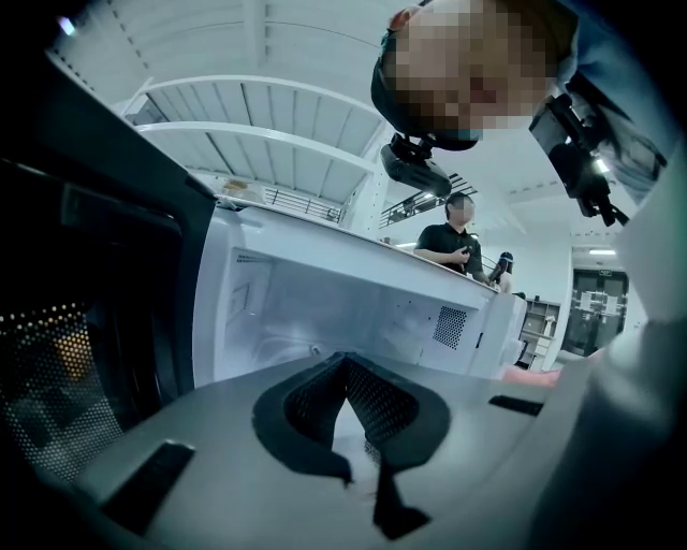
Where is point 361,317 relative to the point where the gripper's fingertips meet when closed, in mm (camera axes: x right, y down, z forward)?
(37, 54, 298)

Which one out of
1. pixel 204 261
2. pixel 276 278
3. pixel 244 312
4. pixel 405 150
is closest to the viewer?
pixel 204 261

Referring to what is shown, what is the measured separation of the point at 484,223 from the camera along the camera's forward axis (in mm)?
2997

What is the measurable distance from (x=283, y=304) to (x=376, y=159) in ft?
2.79

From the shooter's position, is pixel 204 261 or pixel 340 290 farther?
pixel 340 290

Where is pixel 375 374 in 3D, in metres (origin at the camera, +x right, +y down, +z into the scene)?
(0.016, 0.051, 0.075)

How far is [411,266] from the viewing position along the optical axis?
0.13m

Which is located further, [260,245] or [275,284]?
[275,284]

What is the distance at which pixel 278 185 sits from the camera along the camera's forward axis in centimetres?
110.6

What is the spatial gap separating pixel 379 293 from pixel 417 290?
0.28 metres

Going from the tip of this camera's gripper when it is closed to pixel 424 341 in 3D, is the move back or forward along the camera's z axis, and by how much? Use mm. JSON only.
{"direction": "forward", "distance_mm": 138}

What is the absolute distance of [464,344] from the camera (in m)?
0.18

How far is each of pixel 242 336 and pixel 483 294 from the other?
378 millimetres

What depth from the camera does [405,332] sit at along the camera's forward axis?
0.983 ft

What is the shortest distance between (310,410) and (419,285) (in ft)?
0.41

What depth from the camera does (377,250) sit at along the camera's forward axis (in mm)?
123

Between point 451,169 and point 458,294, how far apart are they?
7.708 ft

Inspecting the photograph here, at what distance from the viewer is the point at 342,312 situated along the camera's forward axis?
1.296ft

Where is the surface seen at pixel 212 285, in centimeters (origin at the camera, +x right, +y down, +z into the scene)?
(-8.8, 0.6, 9.0)

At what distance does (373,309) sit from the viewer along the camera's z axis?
1.356 feet

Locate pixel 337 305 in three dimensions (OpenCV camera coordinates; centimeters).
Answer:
(-1.5, 7.3, 38.9)

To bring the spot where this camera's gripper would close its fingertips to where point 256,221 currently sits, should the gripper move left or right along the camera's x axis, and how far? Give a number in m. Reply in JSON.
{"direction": "left", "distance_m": 0.066}

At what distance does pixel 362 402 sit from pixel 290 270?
30.6cm

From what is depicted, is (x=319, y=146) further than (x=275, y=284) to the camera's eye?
Yes

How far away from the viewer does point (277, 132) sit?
0.57 meters

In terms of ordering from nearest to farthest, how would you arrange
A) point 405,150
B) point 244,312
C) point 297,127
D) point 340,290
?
point 405,150
point 244,312
point 340,290
point 297,127

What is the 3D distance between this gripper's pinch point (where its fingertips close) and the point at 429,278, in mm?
94
